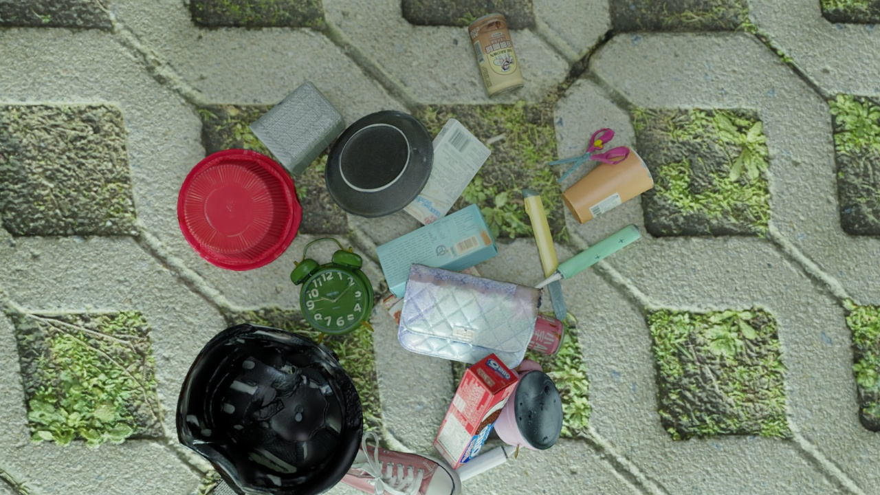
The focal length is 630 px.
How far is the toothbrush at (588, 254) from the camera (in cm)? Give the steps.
Opposite edges: (534, 287), (639, 229)
Physical size parallel to the image plane ≈ 18.8 cm
Size in pixels = √((639 - 534)² + (287 - 229)²) = 120 px
Distance from the camera = focal length × physical size / size in pixels = 630 × 18.8 / 120 = 98.7 cm
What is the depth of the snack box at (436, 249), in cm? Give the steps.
Opposite edges: (383, 274), (488, 228)
Physical size parallel to the image plane ≈ 17.4 cm
Size in pixels = √((488 - 383)² + (274 - 228)²) = 115 px
Distance from the camera = focal length × physical size / size in pixels = 630 × 17.4 / 115 = 95.3 cm
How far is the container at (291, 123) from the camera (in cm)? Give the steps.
Opposite edges: (270, 152), (328, 100)
Physical size parallel to the image plane ≈ 11.7 cm
Size in pixels = √((328 - 270)² + (152 - 100)²) = 78 px
Distance from the camera = focal length × physical size / size in pixels = 630 × 11.7 / 78 = 94.5 cm
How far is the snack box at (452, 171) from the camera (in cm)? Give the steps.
Opposite edges: (471, 133), (411, 216)
Physical size parallel to the image plane ≈ 15.8 cm
Size in pixels = √((471 - 411)² + (216 - 133)²) = 102 px
Distance from the camera = focal length × physical size / size in pixels = 630 × 15.8 / 102 = 97.6 cm
